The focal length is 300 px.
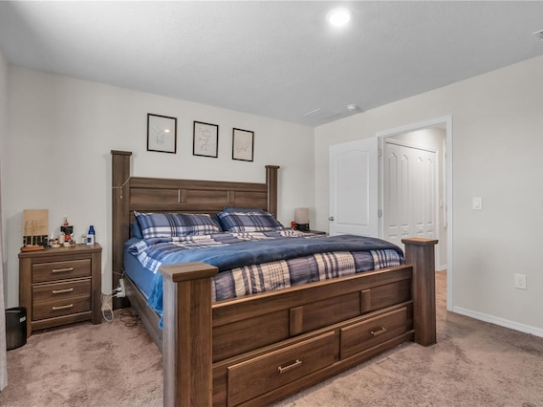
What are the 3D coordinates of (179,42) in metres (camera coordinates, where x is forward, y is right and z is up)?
(2.30, -0.72, 1.25)

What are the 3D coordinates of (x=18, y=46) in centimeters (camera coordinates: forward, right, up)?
(237, -203, 126)

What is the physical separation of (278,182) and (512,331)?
3.07 meters

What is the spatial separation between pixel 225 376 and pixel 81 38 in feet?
8.35

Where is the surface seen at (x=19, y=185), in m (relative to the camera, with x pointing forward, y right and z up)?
(2.73, -2.32, 0.16)

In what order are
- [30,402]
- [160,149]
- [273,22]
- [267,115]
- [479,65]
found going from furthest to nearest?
[267,115] > [160,149] > [479,65] > [273,22] > [30,402]

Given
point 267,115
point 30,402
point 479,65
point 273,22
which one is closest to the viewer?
point 30,402

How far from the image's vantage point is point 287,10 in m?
1.93

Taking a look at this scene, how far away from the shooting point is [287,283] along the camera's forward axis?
1.73 m

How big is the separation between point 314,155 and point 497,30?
2.88 meters

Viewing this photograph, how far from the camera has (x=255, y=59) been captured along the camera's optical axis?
2.59m

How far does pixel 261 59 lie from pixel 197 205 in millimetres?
1836

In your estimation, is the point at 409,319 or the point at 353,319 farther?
the point at 409,319

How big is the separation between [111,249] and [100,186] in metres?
0.67

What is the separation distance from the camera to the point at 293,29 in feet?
7.03

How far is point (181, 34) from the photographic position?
7.23 feet

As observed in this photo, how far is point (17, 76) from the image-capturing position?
107 inches

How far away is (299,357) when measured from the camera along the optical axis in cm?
166

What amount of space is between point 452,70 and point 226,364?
309 centimetres

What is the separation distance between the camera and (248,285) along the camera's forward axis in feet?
5.18

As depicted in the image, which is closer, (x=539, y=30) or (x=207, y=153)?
(x=539, y=30)

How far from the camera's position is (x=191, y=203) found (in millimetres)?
3583
